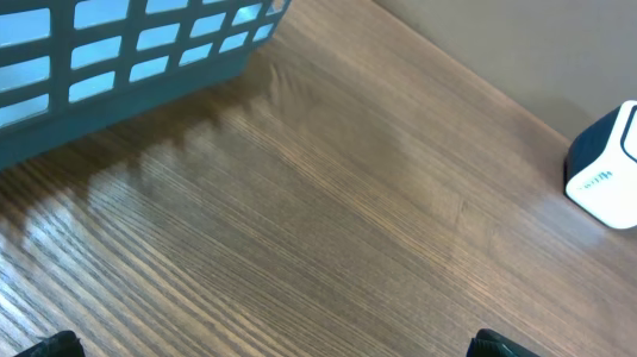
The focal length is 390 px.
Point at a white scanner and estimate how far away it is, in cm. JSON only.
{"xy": [617, 179], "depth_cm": 41.0}
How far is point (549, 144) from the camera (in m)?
0.510
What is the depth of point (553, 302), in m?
0.331
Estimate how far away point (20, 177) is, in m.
0.214
